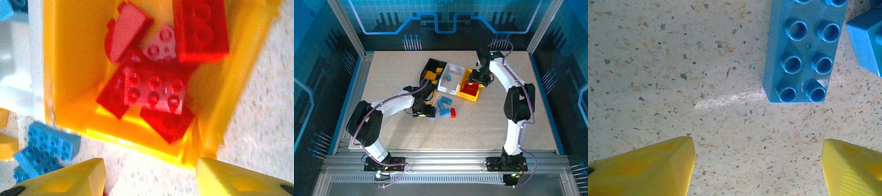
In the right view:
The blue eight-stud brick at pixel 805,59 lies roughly 4.8 centimeters from the fingertips.
